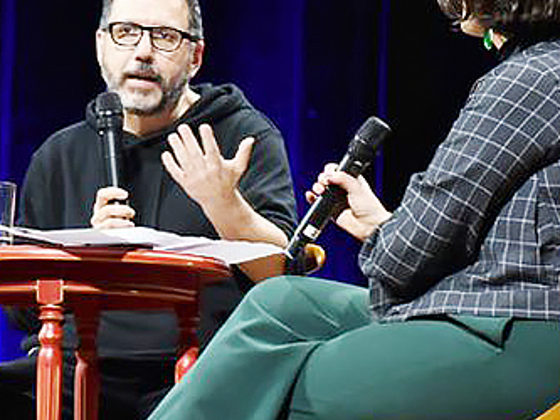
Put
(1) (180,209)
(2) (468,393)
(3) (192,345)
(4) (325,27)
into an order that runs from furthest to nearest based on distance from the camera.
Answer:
(4) (325,27) > (1) (180,209) > (3) (192,345) > (2) (468,393)

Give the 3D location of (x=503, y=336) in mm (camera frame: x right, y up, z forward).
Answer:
(257, -146, 4107)

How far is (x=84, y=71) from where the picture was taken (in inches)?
326

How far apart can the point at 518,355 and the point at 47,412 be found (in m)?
0.82

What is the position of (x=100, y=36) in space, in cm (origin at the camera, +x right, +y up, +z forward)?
(-30, 29, 597)

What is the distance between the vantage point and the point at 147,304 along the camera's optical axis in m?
4.87

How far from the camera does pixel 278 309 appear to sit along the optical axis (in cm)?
427

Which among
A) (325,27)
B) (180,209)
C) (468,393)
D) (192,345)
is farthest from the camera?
(325,27)

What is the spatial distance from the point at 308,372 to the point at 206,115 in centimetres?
184

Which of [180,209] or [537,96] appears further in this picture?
[180,209]

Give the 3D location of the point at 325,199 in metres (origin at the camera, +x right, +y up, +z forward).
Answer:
(0.06, 0.01, 4.43)

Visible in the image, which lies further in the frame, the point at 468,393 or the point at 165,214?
the point at 165,214

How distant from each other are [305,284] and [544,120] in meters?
0.40

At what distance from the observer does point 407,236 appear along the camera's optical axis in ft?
13.8

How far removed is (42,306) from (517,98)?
2.51 feet

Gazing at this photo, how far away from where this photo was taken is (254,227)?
5.36 metres

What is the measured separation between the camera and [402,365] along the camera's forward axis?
410 cm

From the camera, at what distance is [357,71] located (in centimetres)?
812

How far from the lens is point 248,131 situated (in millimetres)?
6003

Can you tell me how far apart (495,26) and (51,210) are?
182 cm

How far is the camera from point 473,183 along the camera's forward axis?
163 inches

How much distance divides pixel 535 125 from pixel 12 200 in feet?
3.29

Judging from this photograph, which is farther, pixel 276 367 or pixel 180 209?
pixel 180 209
